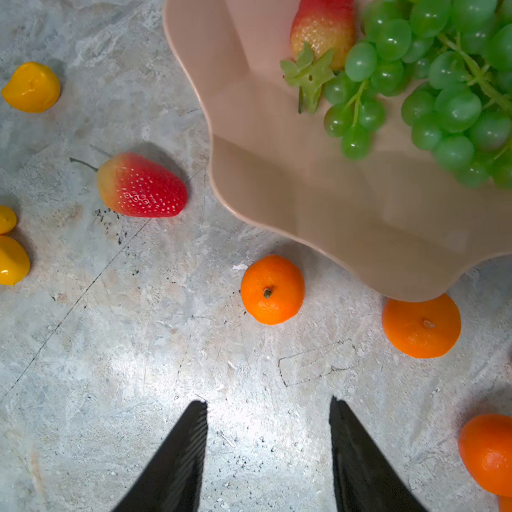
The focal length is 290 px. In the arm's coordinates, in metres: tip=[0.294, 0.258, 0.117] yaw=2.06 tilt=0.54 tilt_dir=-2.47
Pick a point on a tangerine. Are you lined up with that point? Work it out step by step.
Tangerine: at (272, 290)
Going straight down, the gripper lands at: (279, 338)
Offset right in the image ≈ -0.002 m
Offset up in the image ≈ 0.033 m
Image right, in the arm's axes = (cos(yaw), sin(yaw)) = (cos(2.06), sin(2.06)) = (-0.470, 0.883)
Image up, in the arm's axes = (-sin(yaw), cos(yaw)) = (-0.883, -0.470)
Move = offset right × image right + offset up × image up = -0.002 × (-0.470, 0.883) + 0.033 × (-0.883, -0.470) = (-0.028, -0.017) m
Target = tip + move = (0.294, 0.258) + (-0.028, -0.017) = (0.266, 0.241) m
Distance to move = √((-0.028)² + (-0.017)²) = 0.033 m
Lined up (within 0.02 m)? 0.033 ≥ 0.02, so no
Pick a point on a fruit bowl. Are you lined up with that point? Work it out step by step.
Fruit bowl: at (383, 212)
Going straight down, the gripper lands at: (279, 338)
Offset right in the image ≈ 0.066 m
Offset up in the image ≈ 0.078 m
Image right, in the arm's axes = (cos(yaw), sin(yaw)) = (cos(2.06), sin(2.06)) = (-0.470, 0.883)
Image up, in the arm's axes = (-sin(yaw), cos(yaw)) = (-0.883, -0.470)
Move = offset right × image right + offset up × image up = 0.066 × (-0.470, 0.883) + 0.078 × (-0.883, -0.470) = (-0.100, 0.022) m
Target = tip + move = (0.294, 0.258) + (-0.100, 0.022) = (0.194, 0.280) m
Distance to move = √((-0.100)² + 0.022²) = 0.102 m
Lined up (within 0.02 m)? 0.102 ≥ 0.02, so no
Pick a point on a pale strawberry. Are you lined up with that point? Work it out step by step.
Pale strawberry: at (323, 27)
Going straight down, the gripper lands at: (279, 338)
Offset right in the image ≈ 0.029 m
Offset up in the image ≈ 0.178 m
Image right, in the arm's axes = (cos(yaw), sin(yaw)) = (cos(2.06), sin(2.06)) = (-0.470, 0.883)
Image up, in the arm's axes = (-sin(yaw), cos(yaw)) = (-0.883, -0.470)
Move = offset right × image right + offset up × image up = 0.029 × (-0.470, 0.883) + 0.178 × (-0.883, -0.470) = (-0.171, -0.058) m
Target = tip + move = (0.294, 0.258) + (-0.171, -0.058) = (0.123, 0.200) m
Distance to move = √((-0.171)² + (-0.058)²) = 0.181 m
Lined up (within 0.02 m)? 0.181 ≥ 0.02, so no
